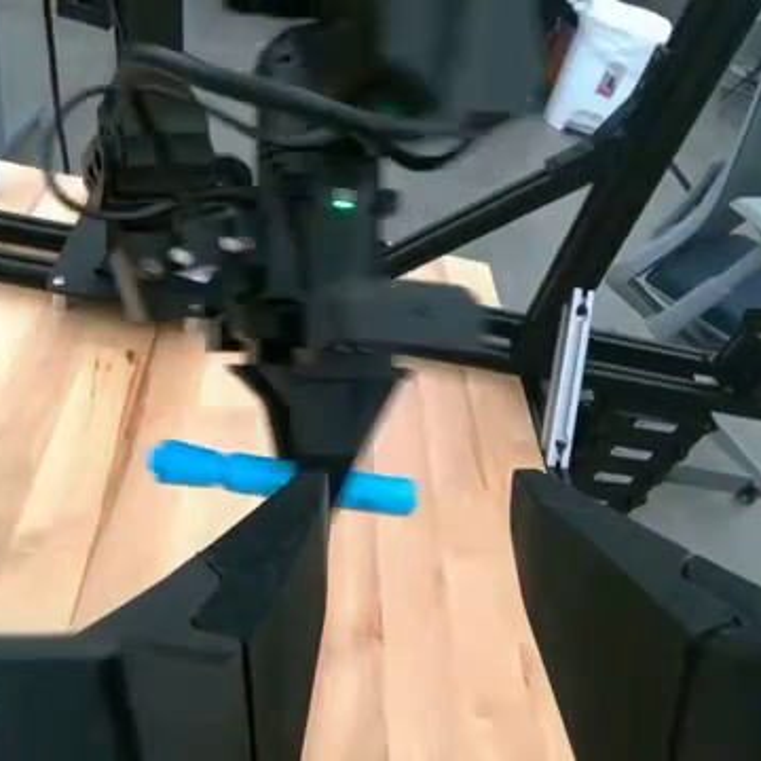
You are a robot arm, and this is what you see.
1. How far away along the pointing direction is the smooth blue marker located at 364,487 from the gripper fingertips? Give it in millimetres. Use a full sentence.
To be level with the smooth blue marker located at 364,487, the gripper must still advance 175mm.
2. Follow the gripper's pointing line: does it get within 40mm of the smooth blue marker located at 364,487? Return a boolean.
false
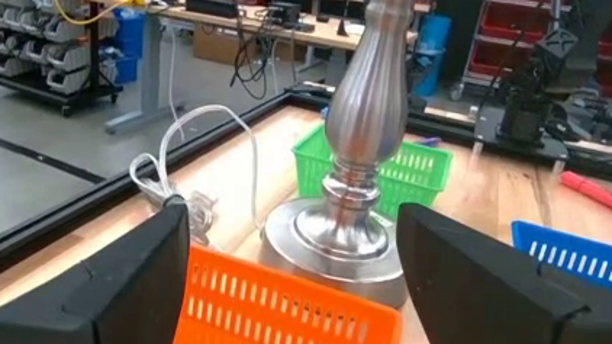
3. How far away along the pointing direction is the orange tray located at 282,340 from the gripper fingertips? Give it in millimetres. Use a full sentence.
To be level with the orange tray located at 282,340, the gripper must still advance 141mm.
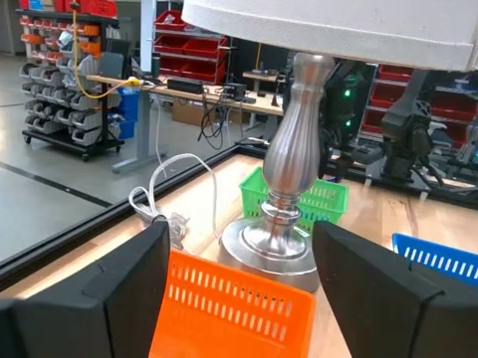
4. How far away along the pointing direction is the orange tray located at 233,314 from the gripper fingertips? Give it in millimetres. Use a full sentence.
To be level with the orange tray located at 233,314, the gripper must still advance 141mm.
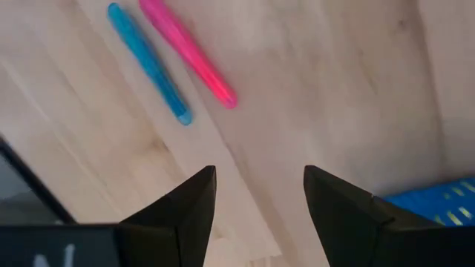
5. How far away along the pointing direction is the blue marker located at 132,37 from the gripper fingertips? Give it in millimetres. Use a full sentence.
To be level with the blue marker located at 132,37, the gripper must still advance 69mm.
